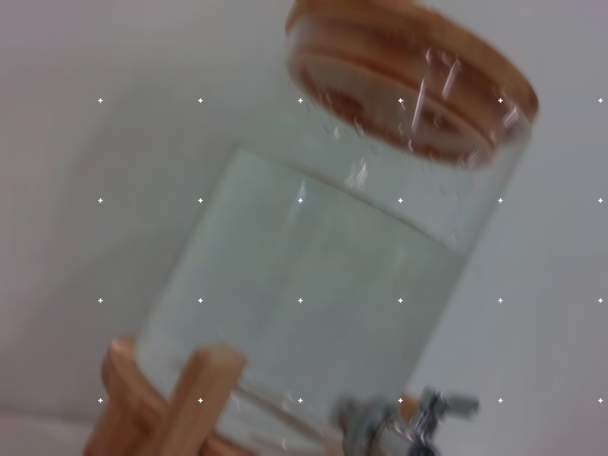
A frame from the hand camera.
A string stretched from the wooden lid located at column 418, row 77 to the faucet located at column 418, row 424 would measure 6 in.
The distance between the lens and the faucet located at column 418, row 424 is 11 in.
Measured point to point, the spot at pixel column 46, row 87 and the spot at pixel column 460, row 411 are 12 in apart.
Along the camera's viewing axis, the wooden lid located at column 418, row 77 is 11 in out.
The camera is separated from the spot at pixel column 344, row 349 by 11 in.
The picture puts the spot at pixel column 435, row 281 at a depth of 11 in.
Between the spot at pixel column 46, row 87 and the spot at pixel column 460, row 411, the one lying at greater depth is the spot at pixel column 46, row 87.
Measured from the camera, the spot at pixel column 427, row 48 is 10 in away.
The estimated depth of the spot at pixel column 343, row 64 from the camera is 11 in.
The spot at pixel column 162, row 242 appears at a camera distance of 17 in.
